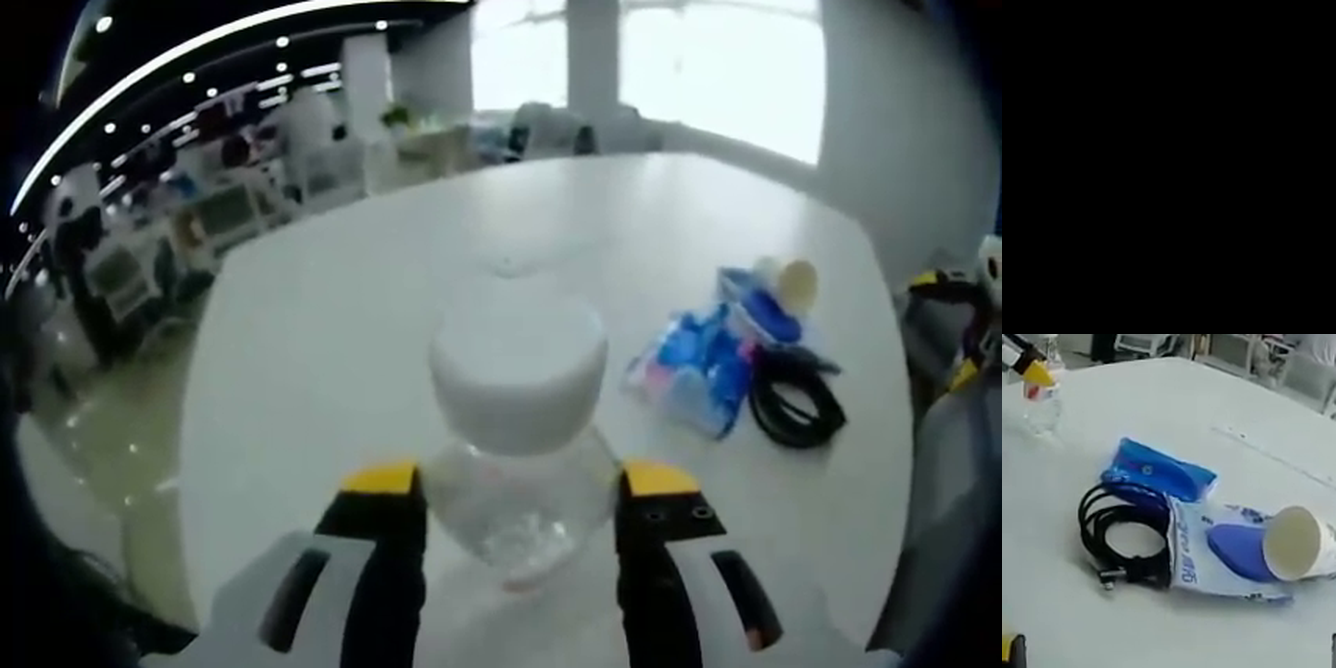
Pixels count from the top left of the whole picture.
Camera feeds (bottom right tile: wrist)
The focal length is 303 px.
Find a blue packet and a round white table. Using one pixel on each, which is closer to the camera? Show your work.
Blue packet: pixel (1160, 473), depth ≈ 38.2 cm
Round white table: pixel (1187, 658), depth ≈ 22.0 cm
Compare the depths: 22.0 < 38.2
Closer: round white table
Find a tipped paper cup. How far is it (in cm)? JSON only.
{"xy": [1302, 544], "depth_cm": 26.5}
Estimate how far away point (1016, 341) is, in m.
0.343
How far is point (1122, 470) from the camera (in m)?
0.374
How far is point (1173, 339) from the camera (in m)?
2.904
